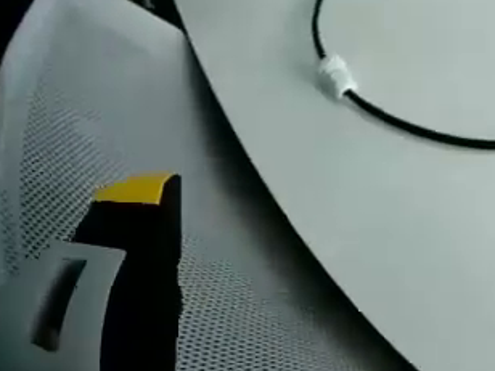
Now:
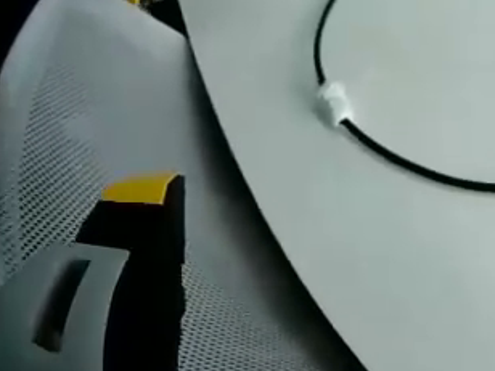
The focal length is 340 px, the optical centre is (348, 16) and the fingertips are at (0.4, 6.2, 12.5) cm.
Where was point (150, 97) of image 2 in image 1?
[150, 93]
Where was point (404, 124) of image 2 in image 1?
[404, 90]
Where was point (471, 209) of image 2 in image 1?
[475, 168]
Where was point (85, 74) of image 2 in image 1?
[86, 67]
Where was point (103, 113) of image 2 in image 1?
[104, 108]
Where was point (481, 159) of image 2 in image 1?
[481, 118]
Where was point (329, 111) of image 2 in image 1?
[332, 84]
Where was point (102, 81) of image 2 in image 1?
[102, 74]
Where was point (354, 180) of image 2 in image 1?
[358, 149]
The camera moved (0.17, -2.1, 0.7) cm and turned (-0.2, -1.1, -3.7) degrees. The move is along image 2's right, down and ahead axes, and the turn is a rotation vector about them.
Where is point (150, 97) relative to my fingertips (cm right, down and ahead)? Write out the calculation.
In image 1: (150, 93)
Lens distortion: too large to triangulate
Estimated depth ≈ 27.1 cm
Right of the camera ≈ -18.4 cm
Down from the camera ≈ 7.5 cm
From the fingertips = (right, down, depth) − fingertips = (-18.4, 7.5, 27.1) − (0.4, 6.2, 12.5) = (-18.8, 1.3, 14.6) cm
Between the fingers? no
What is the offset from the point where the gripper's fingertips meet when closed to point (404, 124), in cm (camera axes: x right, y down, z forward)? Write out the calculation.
In image 1: (404, 90)
Lens distortion: too large to triangulate
Estimated depth ≈ 23.3 cm
Right of the camera ≈ 4.0 cm
Down from the camera ≈ 7.7 cm
From the fingertips = (right, down, depth) − fingertips = (4.0, 7.7, 23.3) − (0.4, 6.2, 12.5) = (3.6, 1.5, 10.8) cm
Between the fingers? no
